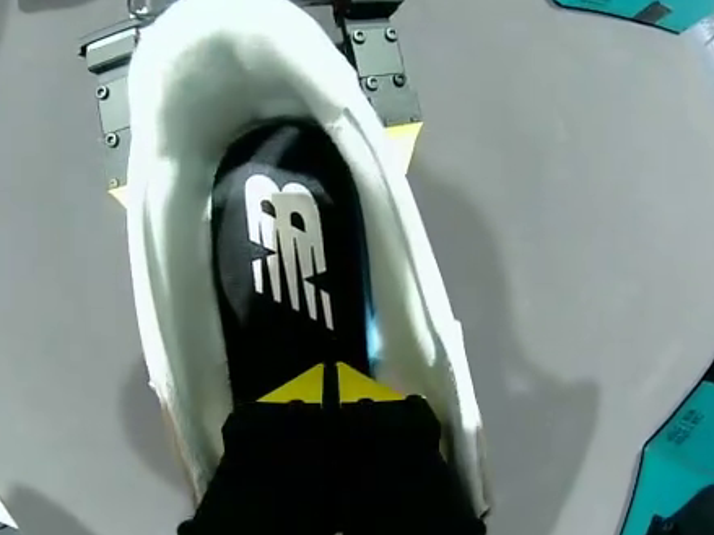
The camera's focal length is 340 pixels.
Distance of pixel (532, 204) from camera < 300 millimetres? Yes
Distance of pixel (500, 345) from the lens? 180 millimetres from the camera.
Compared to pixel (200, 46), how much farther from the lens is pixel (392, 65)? Around 66 millimetres deeper.
